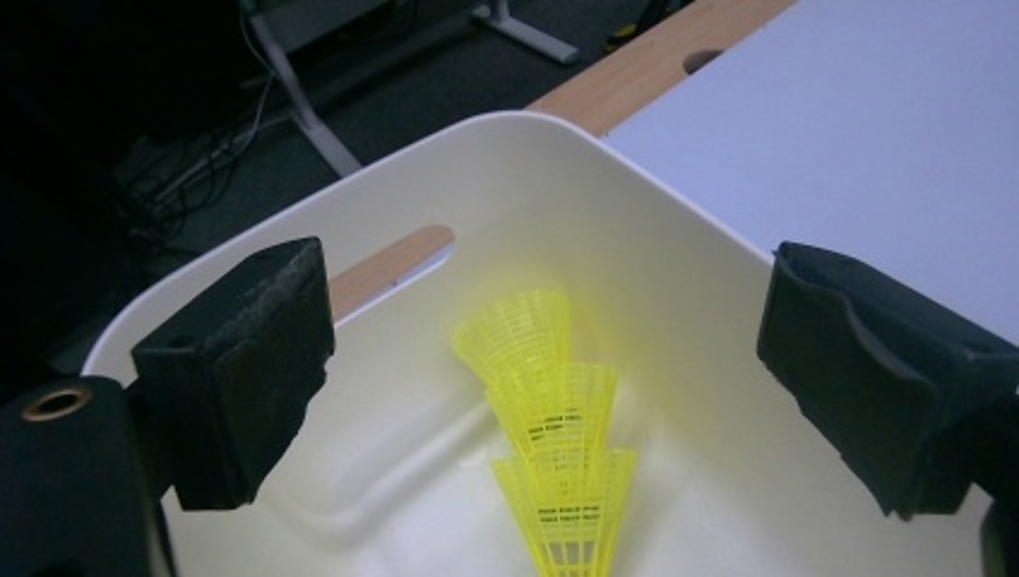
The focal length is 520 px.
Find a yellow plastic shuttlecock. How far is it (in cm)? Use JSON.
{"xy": [510, 340], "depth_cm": 24.8}
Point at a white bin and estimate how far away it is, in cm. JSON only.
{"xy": [380, 503], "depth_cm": 25.6}
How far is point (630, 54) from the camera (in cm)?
50.1
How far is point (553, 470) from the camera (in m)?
0.223
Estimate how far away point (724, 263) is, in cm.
15.7
